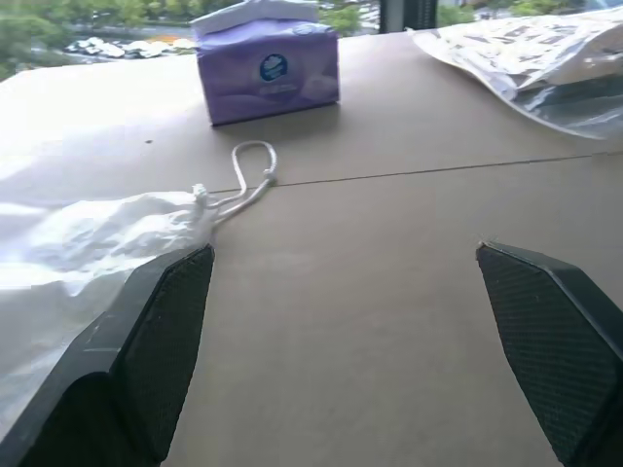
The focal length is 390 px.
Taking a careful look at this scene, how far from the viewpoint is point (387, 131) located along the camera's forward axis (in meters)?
0.290

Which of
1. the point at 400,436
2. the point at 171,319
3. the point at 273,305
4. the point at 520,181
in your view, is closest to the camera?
the point at 171,319

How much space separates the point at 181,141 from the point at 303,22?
141 millimetres

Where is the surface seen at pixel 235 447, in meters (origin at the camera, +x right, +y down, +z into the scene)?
(-0.023, 0.064, 0.116)

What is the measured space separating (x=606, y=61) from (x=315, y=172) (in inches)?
9.24

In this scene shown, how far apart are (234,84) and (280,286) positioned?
20.4 centimetres

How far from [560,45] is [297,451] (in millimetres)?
364

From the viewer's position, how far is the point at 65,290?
0.492 ft

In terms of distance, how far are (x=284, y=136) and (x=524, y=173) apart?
0.167 metres

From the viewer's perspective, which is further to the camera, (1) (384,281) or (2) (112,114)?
(2) (112,114)

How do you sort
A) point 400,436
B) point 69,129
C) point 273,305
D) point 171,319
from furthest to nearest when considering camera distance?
point 69,129, point 273,305, point 400,436, point 171,319

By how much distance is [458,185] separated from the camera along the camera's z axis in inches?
8.87

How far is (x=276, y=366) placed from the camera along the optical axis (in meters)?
0.139

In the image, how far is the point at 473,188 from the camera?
0.222m

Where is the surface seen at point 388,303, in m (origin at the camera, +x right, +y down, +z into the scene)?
(0.032, 0.028, 0.159)

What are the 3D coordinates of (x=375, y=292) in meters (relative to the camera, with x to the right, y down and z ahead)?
(0.027, 0.024, 0.164)

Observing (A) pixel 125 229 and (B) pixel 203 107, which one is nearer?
(A) pixel 125 229

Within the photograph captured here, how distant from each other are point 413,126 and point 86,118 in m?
0.298

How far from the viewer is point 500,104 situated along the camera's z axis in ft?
1.028

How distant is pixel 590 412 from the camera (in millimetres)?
61

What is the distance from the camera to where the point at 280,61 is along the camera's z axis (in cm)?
30.6

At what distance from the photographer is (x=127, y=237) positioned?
0.183 m

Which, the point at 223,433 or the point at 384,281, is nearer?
the point at 223,433
